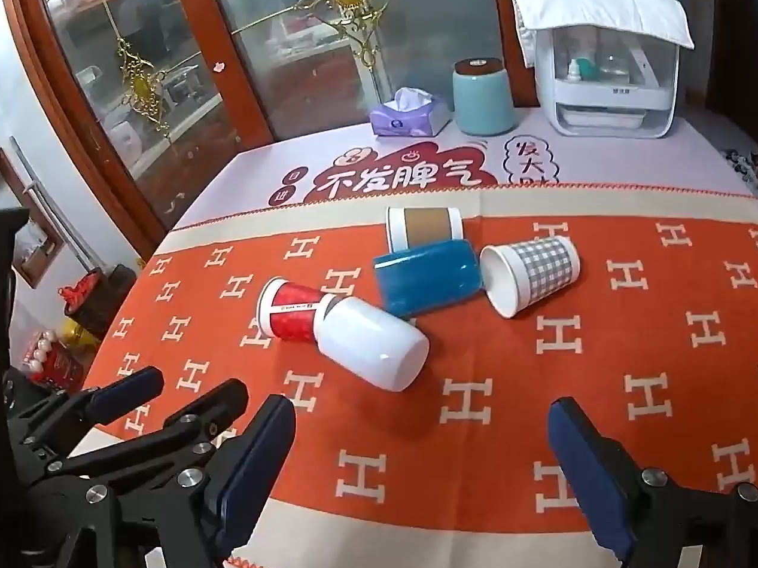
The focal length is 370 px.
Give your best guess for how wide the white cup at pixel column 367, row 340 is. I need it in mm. 63 millimetres
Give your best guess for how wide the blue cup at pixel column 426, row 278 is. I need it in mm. 66 millimetres
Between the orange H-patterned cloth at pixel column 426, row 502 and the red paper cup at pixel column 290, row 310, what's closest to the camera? the orange H-patterned cloth
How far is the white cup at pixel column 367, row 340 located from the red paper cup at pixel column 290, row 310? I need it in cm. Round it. 10 centimetres
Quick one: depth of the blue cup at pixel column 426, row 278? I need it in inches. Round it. 15 inches
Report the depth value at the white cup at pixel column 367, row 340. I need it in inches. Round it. 13 inches
